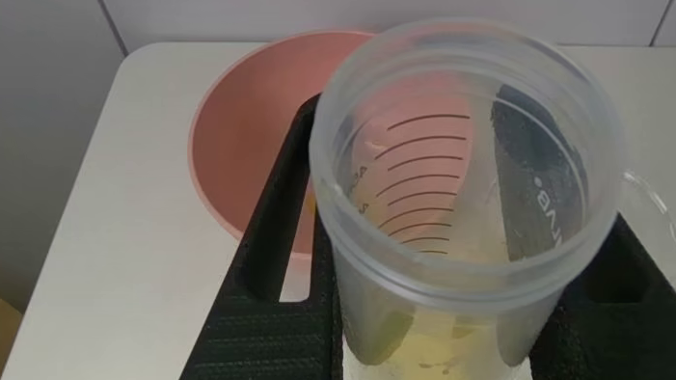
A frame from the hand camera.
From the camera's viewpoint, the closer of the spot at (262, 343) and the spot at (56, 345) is the spot at (262, 343).
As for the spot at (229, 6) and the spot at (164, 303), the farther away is the spot at (229, 6).
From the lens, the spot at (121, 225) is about 40cm away.
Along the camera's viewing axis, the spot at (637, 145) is 40cm out.
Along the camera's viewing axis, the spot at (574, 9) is 41cm out.
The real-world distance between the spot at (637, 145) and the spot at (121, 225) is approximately 34cm.
